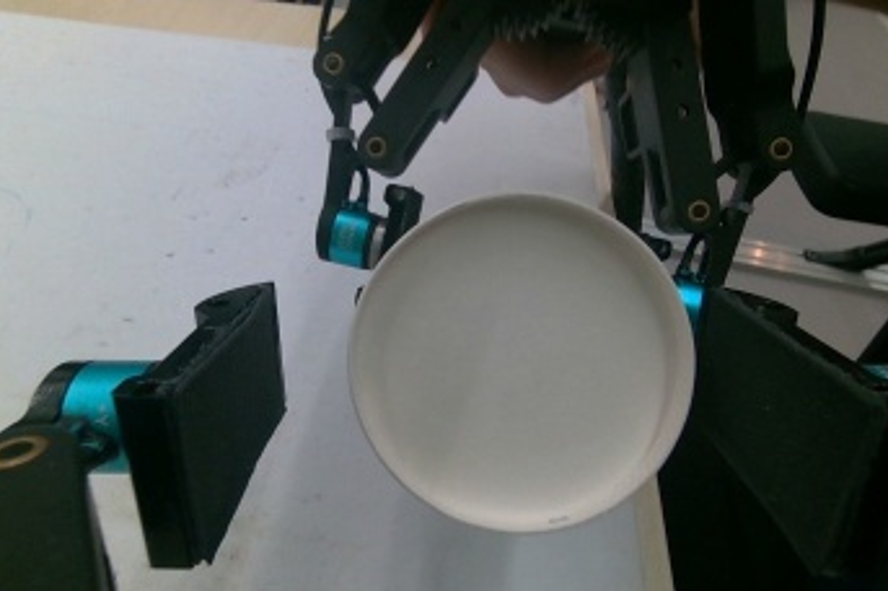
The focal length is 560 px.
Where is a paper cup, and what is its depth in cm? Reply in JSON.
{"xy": [521, 353], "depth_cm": 8.0}
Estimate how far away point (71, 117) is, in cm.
35.0
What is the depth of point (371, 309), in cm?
8.1
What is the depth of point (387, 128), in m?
0.13
